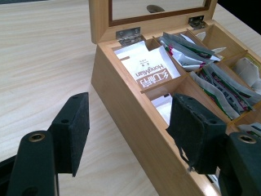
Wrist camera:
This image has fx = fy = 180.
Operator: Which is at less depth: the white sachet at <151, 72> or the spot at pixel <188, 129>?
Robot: the spot at pixel <188, 129>
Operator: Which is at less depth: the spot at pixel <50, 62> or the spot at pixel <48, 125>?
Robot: the spot at pixel <48, 125>
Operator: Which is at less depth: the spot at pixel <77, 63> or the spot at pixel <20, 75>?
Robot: the spot at pixel <20, 75>
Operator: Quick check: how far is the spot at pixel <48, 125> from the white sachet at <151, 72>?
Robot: 14.0 cm
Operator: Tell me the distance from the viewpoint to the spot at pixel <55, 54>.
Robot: 27.5 cm
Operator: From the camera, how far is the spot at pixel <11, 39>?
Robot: 26.7 cm
